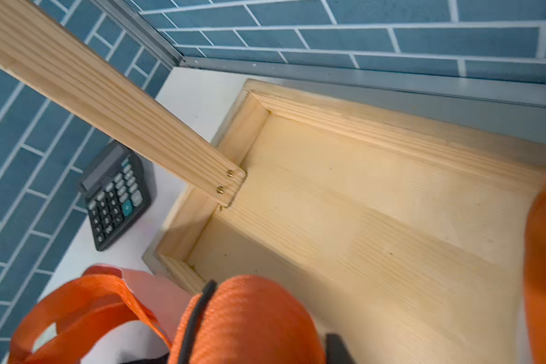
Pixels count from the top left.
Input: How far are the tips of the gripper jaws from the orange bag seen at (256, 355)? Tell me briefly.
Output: The orange bag seen at (256, 355) sits 3.1 centimetres from the gripper's fingertips.
